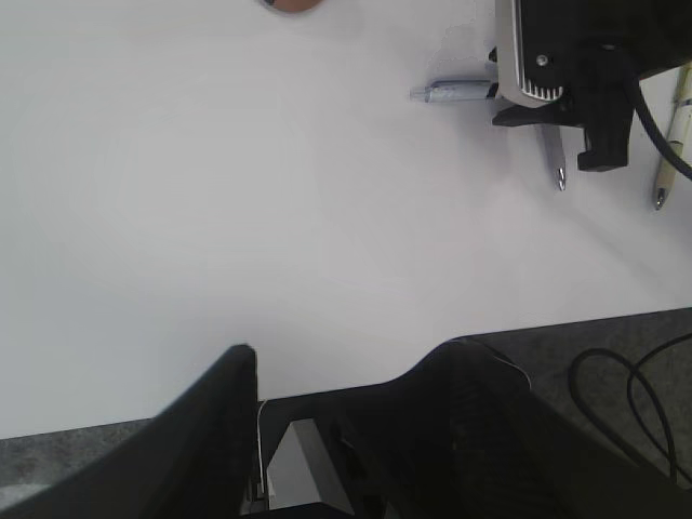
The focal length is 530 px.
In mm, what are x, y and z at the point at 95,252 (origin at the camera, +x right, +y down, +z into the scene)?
(-152, 7, 325)

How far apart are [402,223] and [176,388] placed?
7.18 inches

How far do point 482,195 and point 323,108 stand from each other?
130mm

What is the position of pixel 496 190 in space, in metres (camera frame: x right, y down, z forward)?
(0.110, -0.037, 0.389)

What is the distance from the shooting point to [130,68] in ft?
1.10

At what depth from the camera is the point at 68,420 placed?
317mm

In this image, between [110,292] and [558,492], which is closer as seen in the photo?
[558,492]

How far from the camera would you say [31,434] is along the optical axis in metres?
0.31

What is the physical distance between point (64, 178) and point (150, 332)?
10.6cm

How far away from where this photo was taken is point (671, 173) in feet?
1.37

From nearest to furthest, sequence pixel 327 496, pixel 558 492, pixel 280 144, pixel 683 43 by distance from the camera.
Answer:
pixel 558 492
pixel 683 43
pixel 280 144
pixel 327 496

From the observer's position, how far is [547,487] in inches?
2.73

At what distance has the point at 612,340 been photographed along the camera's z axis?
1261mm

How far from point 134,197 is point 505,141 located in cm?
26.0

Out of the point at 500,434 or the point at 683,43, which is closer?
the point at 500,434

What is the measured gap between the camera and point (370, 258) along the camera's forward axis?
36.4 centimetres

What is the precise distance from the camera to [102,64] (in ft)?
1.09
